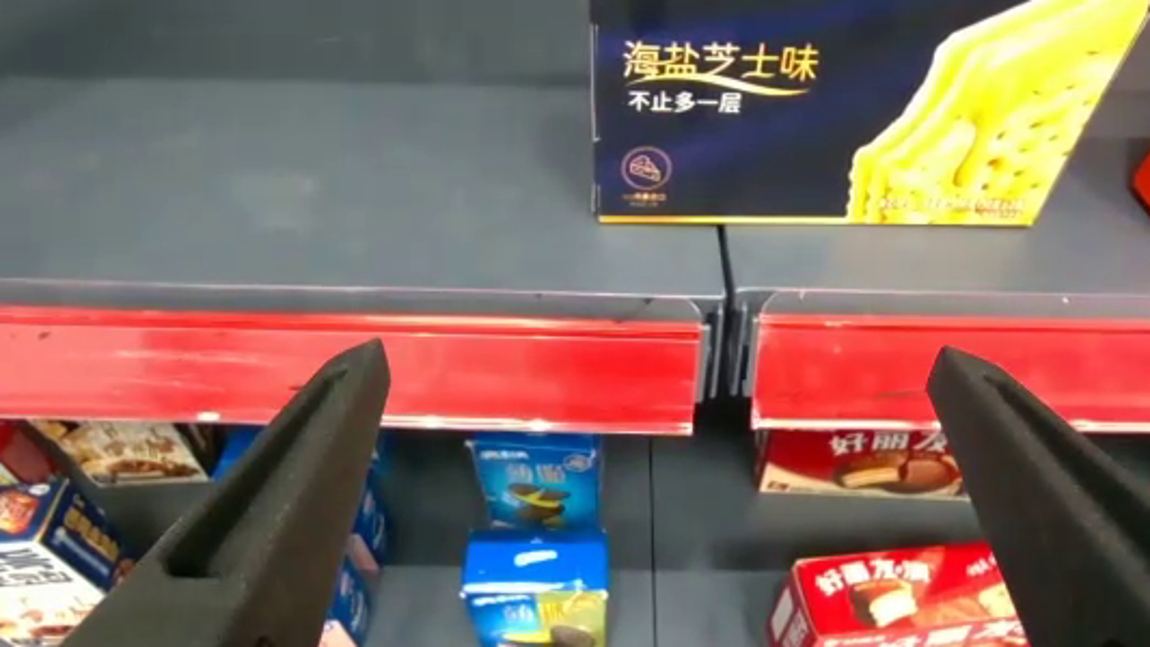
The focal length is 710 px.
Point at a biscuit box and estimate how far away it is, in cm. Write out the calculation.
Position in the image: (855, 108)
Opposite edges: (592, 113), (1092, 113)
Size in pixels = 1092 - 592 = 500 px
True size ≈ 15.2 cm
Depth = focal length · true size / size in pixels = 710 · 15.2 / 500 = 21.6 cm
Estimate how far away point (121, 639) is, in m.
0.066
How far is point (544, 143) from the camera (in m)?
0.284
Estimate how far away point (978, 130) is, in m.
0.219
